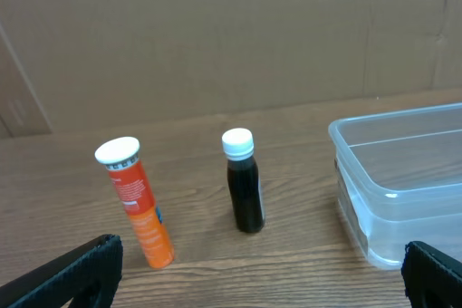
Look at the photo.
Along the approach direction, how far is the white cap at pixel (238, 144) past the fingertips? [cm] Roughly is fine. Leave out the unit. 17
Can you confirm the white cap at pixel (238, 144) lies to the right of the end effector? No.
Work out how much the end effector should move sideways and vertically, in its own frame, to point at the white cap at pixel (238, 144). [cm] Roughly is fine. left 2, then down 4
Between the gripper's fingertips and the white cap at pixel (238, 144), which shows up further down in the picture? The gripper's fingertips.
